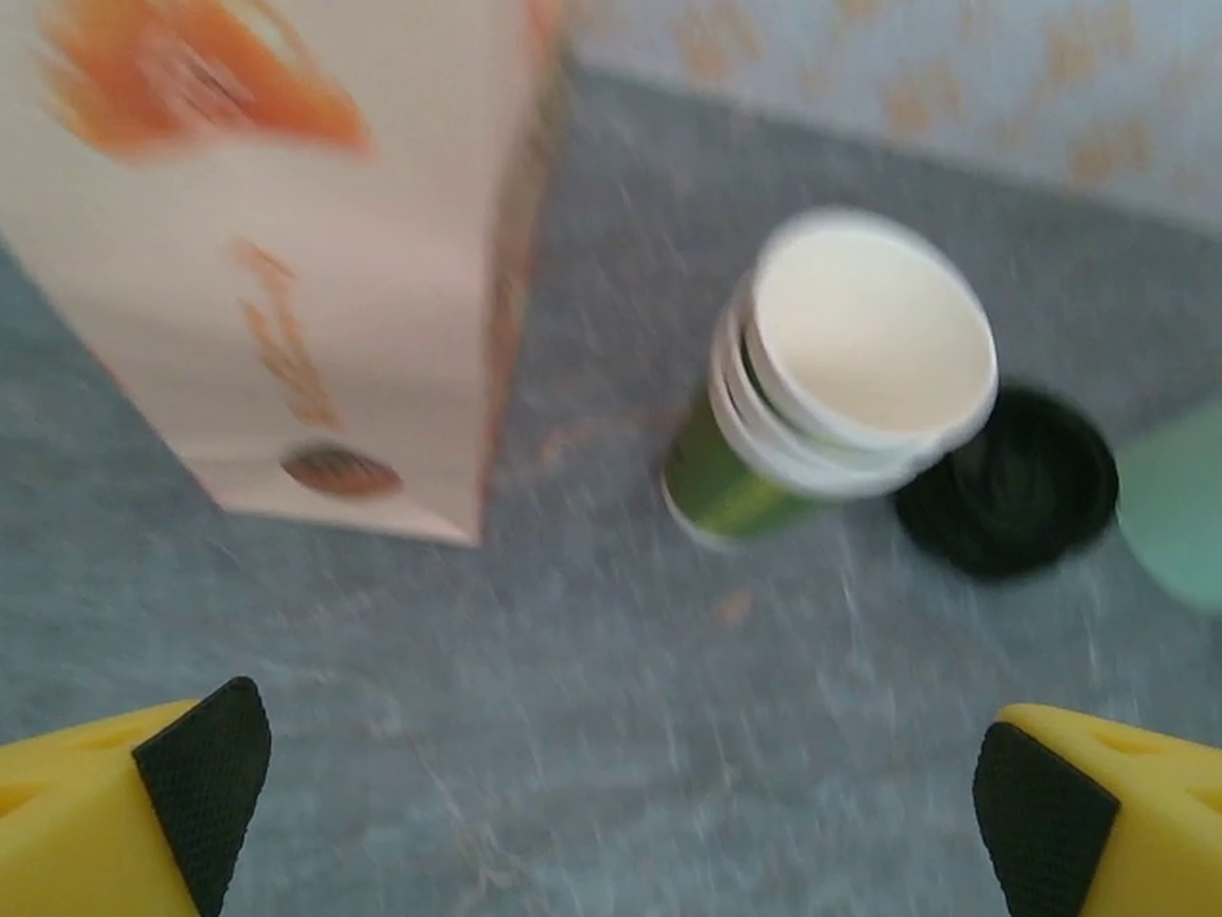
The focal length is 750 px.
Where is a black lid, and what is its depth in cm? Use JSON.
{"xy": [1024, 495], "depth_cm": 37.5}
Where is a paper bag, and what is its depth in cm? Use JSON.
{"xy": [270, 201], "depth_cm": 15.7}
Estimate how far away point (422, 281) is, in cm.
17.5
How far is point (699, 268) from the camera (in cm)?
43.1
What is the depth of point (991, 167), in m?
0.53
